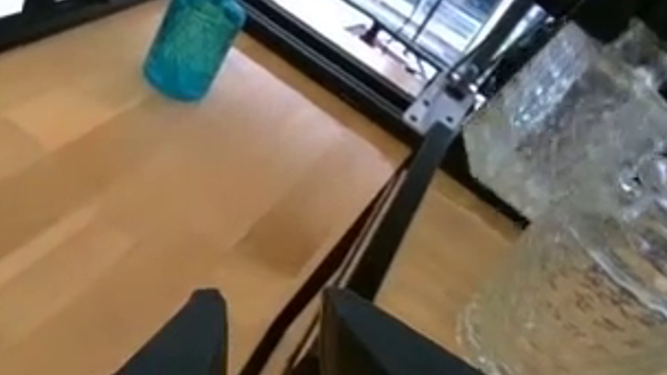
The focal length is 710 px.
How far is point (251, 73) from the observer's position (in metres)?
0.710

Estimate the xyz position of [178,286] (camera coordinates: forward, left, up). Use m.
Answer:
(0.448, 0.100, -0.064)

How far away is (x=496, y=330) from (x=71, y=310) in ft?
0.766

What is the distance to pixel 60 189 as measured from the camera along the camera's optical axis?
1.483ft

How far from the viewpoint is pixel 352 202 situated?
629 mm

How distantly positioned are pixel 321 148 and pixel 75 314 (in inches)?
13.00

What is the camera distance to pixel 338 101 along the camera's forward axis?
2.481 feet

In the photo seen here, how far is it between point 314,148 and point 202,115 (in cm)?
11.3

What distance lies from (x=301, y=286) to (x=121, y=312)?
144 millimetres

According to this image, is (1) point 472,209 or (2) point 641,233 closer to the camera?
(2) point 641,233

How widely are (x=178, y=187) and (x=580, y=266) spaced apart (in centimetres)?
32.9

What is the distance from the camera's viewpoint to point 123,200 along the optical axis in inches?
18.84

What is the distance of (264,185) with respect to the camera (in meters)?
0.581

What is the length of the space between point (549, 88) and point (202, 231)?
0.848 ft

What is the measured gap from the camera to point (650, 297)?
0.254m

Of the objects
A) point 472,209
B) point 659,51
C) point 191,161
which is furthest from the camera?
point 472,209

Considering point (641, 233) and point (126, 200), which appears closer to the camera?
point (641, 233)

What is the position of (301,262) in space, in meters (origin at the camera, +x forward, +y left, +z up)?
(0.535, 0.026, -0.056)

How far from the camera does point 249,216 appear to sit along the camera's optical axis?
54.1cm

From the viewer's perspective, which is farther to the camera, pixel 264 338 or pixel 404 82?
pixel 404 82

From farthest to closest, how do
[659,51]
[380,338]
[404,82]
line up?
[404,82] > [659,51] > [380,338]

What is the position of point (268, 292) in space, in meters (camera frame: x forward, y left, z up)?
(0.491, 0.046, -0.073)

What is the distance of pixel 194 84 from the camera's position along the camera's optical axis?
1.980 feet
